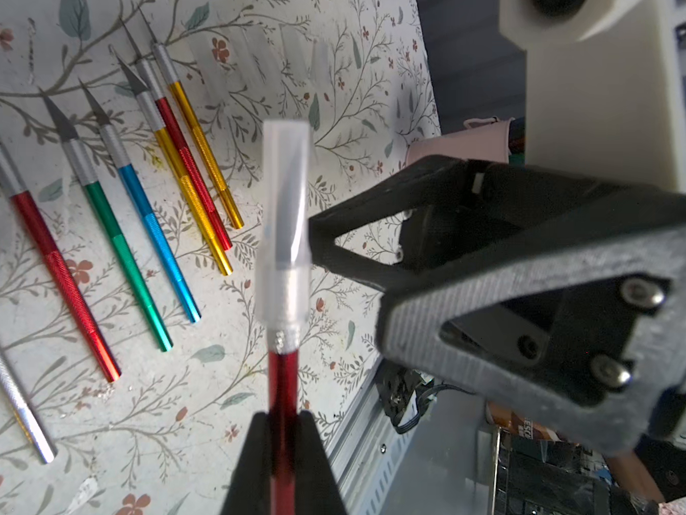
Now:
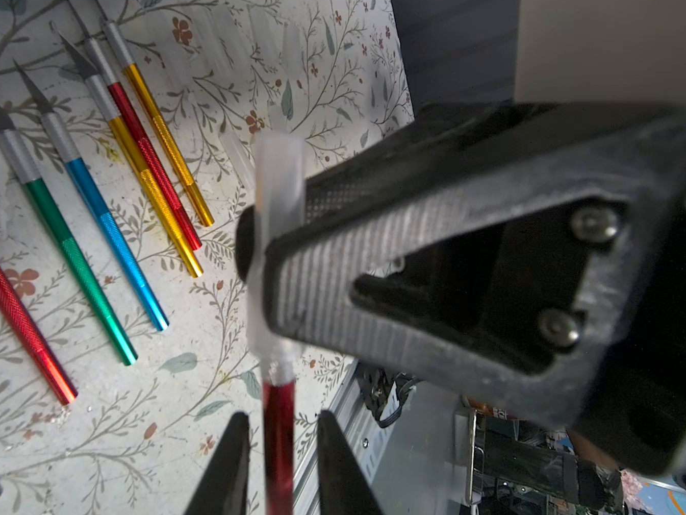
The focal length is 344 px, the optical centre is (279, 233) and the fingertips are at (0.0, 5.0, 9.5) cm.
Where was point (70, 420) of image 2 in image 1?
[114, 397]
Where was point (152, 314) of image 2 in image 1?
[186, 307]
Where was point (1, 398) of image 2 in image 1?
[59, 372]
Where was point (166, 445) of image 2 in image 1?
[195, 429]
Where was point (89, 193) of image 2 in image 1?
[137, 195]
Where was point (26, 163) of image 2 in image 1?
[86, 167]
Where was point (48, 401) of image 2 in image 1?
[96, 378]
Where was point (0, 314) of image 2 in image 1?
[61, 297]
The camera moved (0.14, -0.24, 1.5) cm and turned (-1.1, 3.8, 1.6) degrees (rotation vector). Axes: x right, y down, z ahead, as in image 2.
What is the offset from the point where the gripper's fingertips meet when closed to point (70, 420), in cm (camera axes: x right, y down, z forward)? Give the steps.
Match in image 1: (114, 397)
Lens distortion: small
With the camera's turn undone = (114, 397) rotated by (1.1, -3.8, -1.6) degrees = (91, 399)
Shift in x = 91 - 70 = 21 px
Pixels from centre = 91 - 279 = -188 px
Depth = (focal length · move right - pixels from centre · move ahead) / shift = (344 · 0.14 - (-188) · 1.5) / 21 = (48.16 - (-282)) / 21 = 330.16 / 21 = 15.7 cm
Right of the camera ≈ -9.5 cm
Down from the camera ≈ 8.0 cm
From the fingertips = (right, down, depth) - fingertips = (-9.5, 8.0, 15.7) - (0.0, 5.0, 9.5) = (-9.5, 3.0, 6.2) cm
Between the fingers? no
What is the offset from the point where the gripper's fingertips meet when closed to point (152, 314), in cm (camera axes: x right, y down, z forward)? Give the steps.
Match in image 1: (186, 307)
Lens distortion: small
With the camera's turn undone = (186, 307) rotated by (1.1, -3.8, -1.6) degrees = (164, 304)
Shift in x = 164 - 152 = 12 px
Pixels from centre = 164 - 279 = -115 px
Depth = (focal length · move right - pixels from centre · move ahead) / shift = (344 · 0.14 - (-115) · 1.5) / 12 = (48.16 - (-172.5)) / 12 = 220.66 / 12 = 18.4 cm
Right of the camera ≈ -6.8 cm
Down from the camera ≈ 4.1 cm
From the fingertips = (right, down, depth) - fingertips = (-6.8, 4.1, 18.4) - (0.0, 5.0, 9.5) = (-6.8, -0.9, 8.9) cm
Between the fingers? no
